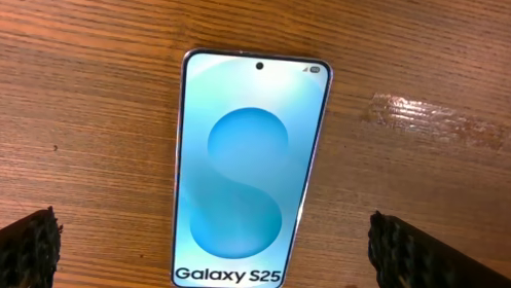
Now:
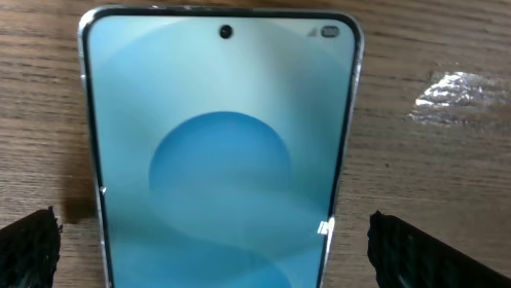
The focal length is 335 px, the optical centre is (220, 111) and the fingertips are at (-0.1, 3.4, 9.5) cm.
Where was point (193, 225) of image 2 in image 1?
[228, 171]
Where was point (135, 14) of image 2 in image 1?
[213, 53]
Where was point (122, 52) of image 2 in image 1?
[203, 74]
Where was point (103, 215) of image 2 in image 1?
[179, 160]
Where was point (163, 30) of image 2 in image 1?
[227, 63]
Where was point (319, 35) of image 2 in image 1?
[309, 71]
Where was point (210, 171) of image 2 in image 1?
[242, 140]
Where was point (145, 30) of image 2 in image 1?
[217, 62]
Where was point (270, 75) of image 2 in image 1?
[281, 90]
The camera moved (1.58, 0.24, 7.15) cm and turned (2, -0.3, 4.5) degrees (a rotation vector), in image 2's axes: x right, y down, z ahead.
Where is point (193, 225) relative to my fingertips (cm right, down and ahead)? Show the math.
In image 1: (228, 171)
Lens distortion: small
Corrected for the turn = (228, 171) rotated by (-2, 0.3, -4.5) degrees = (235, 182)
Shift in y = 182 - 225 = -43 px
Pixels from centre = 182 - 111 = 71 px
Depth = (focal length * move down - pixels from centre * move ahead) / shift = (335 * 0.24 - 71 * 7.15) / (-43) = (80.4 - 507.65) / (-43) = -427.25 / (-43) = 9.9 cm
Right of the camera = (x - centre x) * depth / focal length = (193 - 220) * 9.9 / 335 = -0.8 cm
Down from the camera = (y - centre y) * depth / focal length = (225 - 111) * 9.9 / 335 = 3.4 cm
Offset = (right, down, depth) - fingertips = (-0.8, 3.4, 9.9) - (-0.1, 3.4, 9.5) = (-0.7, 0.0, 0.4) cm
Between the fingers? yes
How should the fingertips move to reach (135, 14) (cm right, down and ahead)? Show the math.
In image 1: (213, 53)
Lens distortion: small
Corrected for the turn = (213, 53) rotated by (-2, 0.3, -4.5) degrees = (211, 66)
Shift in x = 211 - 135 = 76 px
Pixels from centre = 211 - 220 = -9 px
Depth = (focal length * move right - pixels from centre * move ahead) / shift = (335 * 1.58 - (-9) * 7.15) / 76 = (529.3 - (-64.35)) / 76 = 593.65 / 76 = 7.8 cm
Right of the camera = (x - centre x) * depth / focal length = (135 - 220) * 7.8 / 335 = -2.0 cm
Down from the camera = (y - centre y) * depth / focal length = (14 - 111) * 7.8 / 335 = -2.3 cm
Offset = (right, down, depth) - fingertips = (-2.0, -2.3, 7.8) - (-0.1, 3.4, 9.5) = (-1.9, -5.7, -1.7) cm
Between the fingers? no
